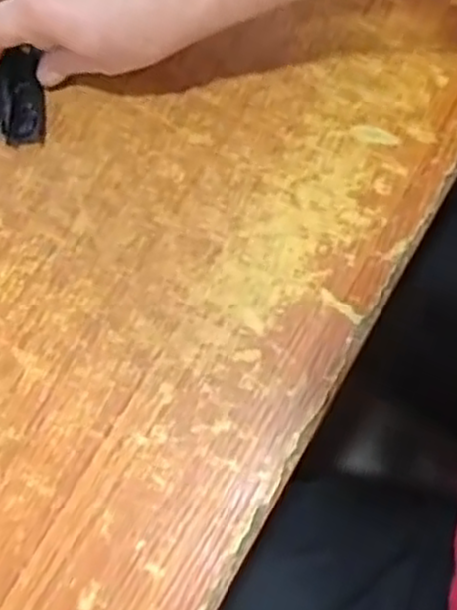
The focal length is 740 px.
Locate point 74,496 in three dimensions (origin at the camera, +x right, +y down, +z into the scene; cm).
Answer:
(-7.7, 9.4, 39.3)

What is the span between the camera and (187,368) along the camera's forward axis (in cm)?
40.1

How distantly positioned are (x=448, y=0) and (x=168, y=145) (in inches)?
7.65

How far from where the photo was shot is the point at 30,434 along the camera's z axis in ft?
1.325

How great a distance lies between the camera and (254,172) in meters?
0.421

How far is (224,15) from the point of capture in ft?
1.187

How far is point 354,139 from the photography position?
41.8cm

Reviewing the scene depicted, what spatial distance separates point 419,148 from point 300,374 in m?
0.144

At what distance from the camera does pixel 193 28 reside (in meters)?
0.370

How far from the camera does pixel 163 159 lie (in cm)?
43.1

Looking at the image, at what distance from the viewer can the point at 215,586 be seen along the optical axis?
14.75 inches

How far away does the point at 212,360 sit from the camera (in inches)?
15.76

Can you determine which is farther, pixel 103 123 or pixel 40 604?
pixel 103 123

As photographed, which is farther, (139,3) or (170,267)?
(170,267)

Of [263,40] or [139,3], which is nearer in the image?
[139,3]

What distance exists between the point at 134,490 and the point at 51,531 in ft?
0.147

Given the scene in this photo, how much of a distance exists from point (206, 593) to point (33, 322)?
16.5cm

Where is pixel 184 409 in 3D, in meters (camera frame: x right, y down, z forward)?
(-0.022, 0.053, 0.396)

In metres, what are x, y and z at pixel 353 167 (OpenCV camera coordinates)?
(0.071, -0.079, 0.414)

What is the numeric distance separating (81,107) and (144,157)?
5.3 centimetres

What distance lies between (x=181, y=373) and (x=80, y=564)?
102 mm
